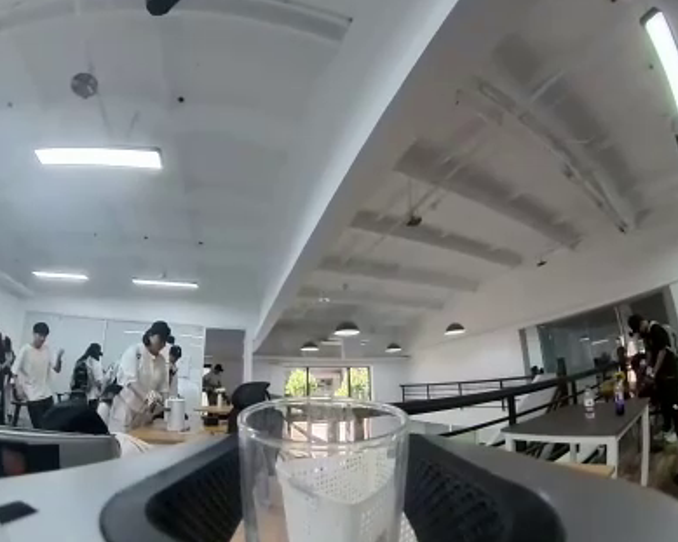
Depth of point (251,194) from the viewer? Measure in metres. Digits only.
3.65
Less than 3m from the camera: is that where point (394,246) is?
no
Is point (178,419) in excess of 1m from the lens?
yes
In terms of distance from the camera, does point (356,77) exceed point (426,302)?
no
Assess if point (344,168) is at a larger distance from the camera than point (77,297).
no
